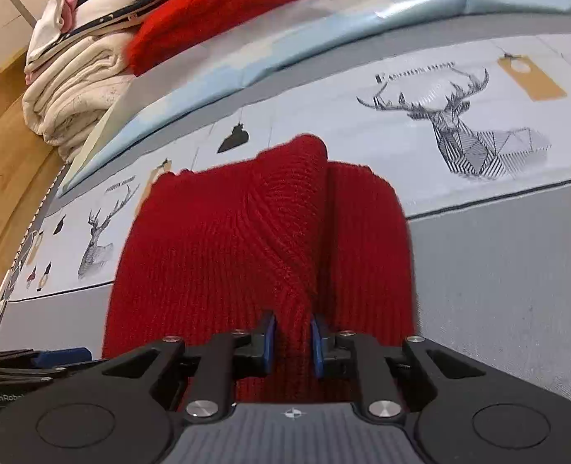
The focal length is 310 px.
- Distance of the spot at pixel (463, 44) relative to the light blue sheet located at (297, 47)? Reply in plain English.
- About 33.6 centimeters apart.
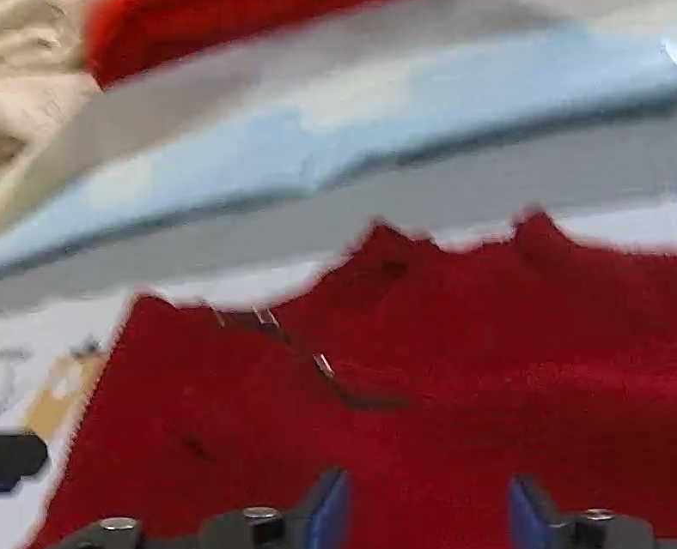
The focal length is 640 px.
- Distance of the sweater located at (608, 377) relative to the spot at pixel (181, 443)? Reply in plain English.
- About 21.4 centimeters apart.
